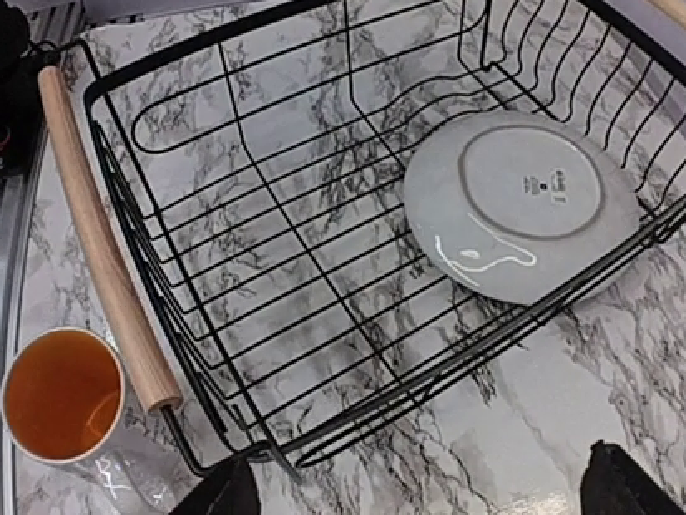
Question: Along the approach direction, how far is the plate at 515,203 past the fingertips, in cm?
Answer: Along the tool axis, the plate at 515,203 sits beyond the tool tip by 35.0 centimetres.

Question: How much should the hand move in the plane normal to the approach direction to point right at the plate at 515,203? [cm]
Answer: Aligning the claw with the plate at 515,203 in the tool frame takes 8.6 centimetres right and 12.5 centimetres down.

